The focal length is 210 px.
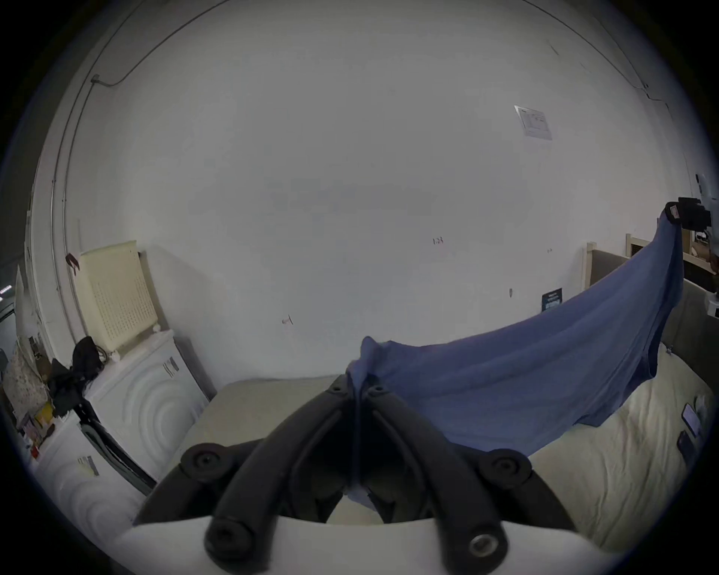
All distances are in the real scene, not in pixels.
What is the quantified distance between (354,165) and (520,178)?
2.286ft

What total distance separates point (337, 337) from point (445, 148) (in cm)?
85.2

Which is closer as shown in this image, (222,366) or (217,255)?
(217,255)

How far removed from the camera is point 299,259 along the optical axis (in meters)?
0.763

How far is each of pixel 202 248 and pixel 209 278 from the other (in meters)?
0.137

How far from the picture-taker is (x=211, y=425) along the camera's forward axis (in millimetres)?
572

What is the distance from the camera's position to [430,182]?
67.7 centimetres

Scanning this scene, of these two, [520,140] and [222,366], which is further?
[222,366]

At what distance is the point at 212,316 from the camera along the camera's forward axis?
0.836m

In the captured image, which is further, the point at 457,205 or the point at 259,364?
the point at 259,364

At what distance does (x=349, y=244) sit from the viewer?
2.448 feet

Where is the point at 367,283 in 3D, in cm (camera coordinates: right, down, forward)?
(3.0, -1.8, 78.4)

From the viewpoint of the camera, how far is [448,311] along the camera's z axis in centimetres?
81.1

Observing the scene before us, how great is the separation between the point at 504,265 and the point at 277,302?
0.955 meters

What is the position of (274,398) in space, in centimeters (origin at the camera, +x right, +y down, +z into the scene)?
(-34.6, 44.7, 73.9)

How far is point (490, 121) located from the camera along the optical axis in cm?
58.2

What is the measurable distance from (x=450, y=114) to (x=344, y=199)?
55.6cm

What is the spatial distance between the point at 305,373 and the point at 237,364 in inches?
14.05

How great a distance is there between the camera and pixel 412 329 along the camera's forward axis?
832 mm

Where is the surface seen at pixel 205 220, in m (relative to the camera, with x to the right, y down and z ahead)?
(-0.657, -0.288, 0.717)

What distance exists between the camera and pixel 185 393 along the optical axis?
0.698 m
